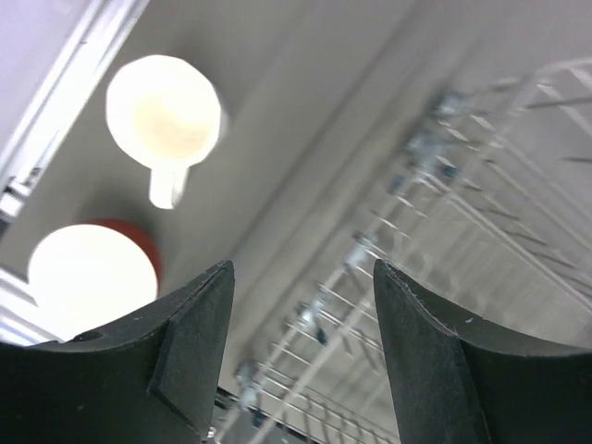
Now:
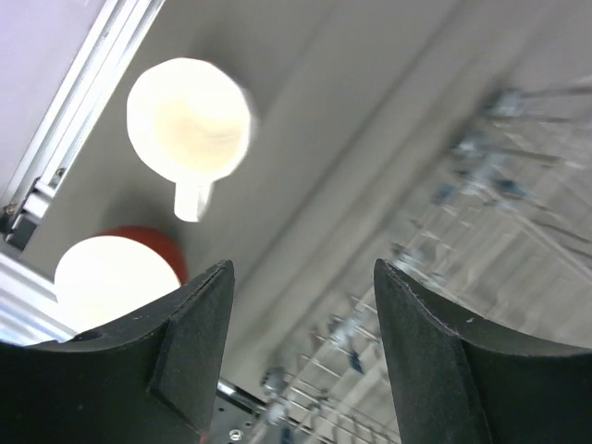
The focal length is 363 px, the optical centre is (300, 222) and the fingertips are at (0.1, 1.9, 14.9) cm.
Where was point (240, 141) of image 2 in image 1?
[212, 128]
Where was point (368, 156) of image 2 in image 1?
[330, 153]
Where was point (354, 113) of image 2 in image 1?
[317, 114]
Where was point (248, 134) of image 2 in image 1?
[218, 123]
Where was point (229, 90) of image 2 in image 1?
[202, 86]
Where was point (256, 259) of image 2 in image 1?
[229, 252]
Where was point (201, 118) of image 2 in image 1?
[176, 117]
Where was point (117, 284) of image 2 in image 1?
[93, 272]
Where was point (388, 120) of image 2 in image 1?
[347, 120]
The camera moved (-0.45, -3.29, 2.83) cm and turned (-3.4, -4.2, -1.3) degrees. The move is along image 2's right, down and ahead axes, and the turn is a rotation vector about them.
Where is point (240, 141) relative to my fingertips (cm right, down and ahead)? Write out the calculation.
Match in image 1: (212, 128)
Lens distortion: small
Without the rotation = (212, 128) rotated by (3.4, 4.2, 1.3) degrees = (241, 105)
Disparity in y = 105 - 141 = -36 px
Pixels from centre = 105 - 222 = -117 px
Depth = (focal length · move down - pixels from centre · move ahead) / disparity = (363 · (-3.29) - (-117) · 2.83) / (-36) = (-1194.27 - (-331.11)) / (-36) = -863.16 / (-36) = 24.0 cm
Right of the camera = (x - centre x) · depth / focal length = (240 - 300) · 24.0 / 363 = -4.0 cm
Down from the camera = (y - centre y) · depth / focal length = (141 - 222) · 24.0 / 363 = -5.4 cm
From the fingertips = (right, down, depth) - fingertips = (-4.0, -5.4, 24.0) - (0.1, 1.9, 14.9) = (-4.1, -7.3, 9.1) cm
Would the fingertips close on that exact spot? no
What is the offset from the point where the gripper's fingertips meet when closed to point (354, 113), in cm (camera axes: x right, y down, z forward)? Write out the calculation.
Match in image 1: (317, 114)
Lens distortion: small
Without the rotation = (317, 114) rotated by (3.4, 4.2, 1.3) degrees = (347, 90)
Disparity in y = 90 - 113 = -23 px
Pixels from centre = 90 - 222 = -132 px
Depth = (focal length · move down - pixels from centre · move ahead) / disparity = (363 · (-3.29) - (-132) · 2.83) / (-23) = (-1194.27 - (-373.56)) / (-23) = -820.71 / (-23) = 35.7 cm
Right of the camera = (x - centre x) · depth / focal length = (354 - 300) · 35.7 / 363 = 5.3 cm
Down from the camera = (y - centre y) · depth / focal length = (113 - 222) · 35.7 / 363 = -10.7 cm
From the fingertips = (right, down, depth) - fingertips = (5.3, -10.7, 35.7) - (0.1, 1.9, 14.9) = (5.2, -12.6, 20.8) cm
Would the fingertips close on that exact spot? no
